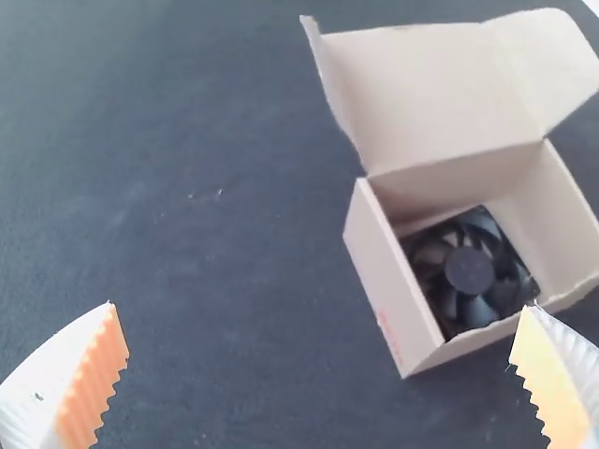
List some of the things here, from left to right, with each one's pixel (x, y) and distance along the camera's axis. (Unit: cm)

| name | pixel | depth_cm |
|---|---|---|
| open cardboard box | [442, 121] | 36.6 |
| black cooling fan | [470, 276] | 35.6 |

